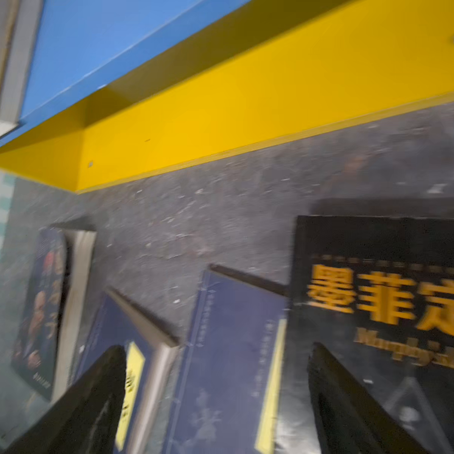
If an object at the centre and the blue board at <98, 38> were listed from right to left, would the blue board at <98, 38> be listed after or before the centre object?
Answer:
After.
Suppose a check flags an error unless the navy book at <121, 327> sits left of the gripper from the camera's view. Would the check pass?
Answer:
Yes.
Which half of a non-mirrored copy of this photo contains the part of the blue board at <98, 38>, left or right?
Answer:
Left.
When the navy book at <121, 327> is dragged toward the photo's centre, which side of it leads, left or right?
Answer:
Right.
